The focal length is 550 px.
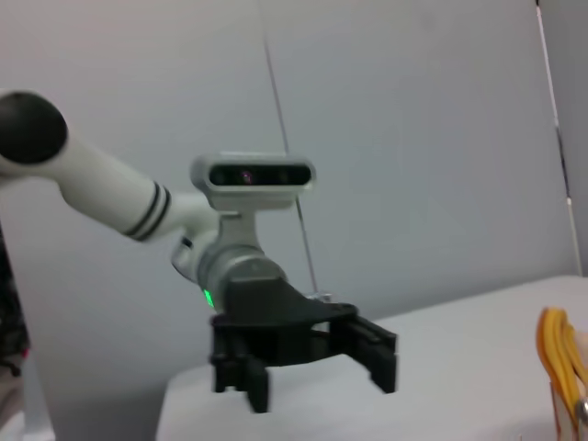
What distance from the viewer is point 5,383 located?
9.323 ft

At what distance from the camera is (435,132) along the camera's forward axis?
87.9 centimetres

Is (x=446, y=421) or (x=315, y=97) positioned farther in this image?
(x=315, y=97)

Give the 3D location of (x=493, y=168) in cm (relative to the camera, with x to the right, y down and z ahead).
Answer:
(31.2, -8.6, 90.1)

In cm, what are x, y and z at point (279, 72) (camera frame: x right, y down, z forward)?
(-3.0, -22.3, 82.8)

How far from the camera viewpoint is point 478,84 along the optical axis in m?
0.88

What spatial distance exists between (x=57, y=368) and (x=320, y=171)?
47.6 centimetres

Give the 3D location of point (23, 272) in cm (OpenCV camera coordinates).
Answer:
(-38.3, 7.0, 77.8)

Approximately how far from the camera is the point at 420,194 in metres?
0.88

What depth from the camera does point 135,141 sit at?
80.0cm

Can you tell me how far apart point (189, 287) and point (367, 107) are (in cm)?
38.3

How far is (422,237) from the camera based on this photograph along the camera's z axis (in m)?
0.89

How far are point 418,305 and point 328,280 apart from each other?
0.15 metres

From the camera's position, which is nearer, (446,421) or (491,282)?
(446,421)

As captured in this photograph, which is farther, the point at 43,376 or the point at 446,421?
the point at 43,376

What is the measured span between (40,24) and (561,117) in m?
0.79

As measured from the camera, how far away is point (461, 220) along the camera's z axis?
89.9 centimetres

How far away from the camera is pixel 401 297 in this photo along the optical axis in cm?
89.0

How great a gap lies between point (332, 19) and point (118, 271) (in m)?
0.48

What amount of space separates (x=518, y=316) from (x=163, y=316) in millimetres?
496

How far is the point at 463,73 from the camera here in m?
0.88
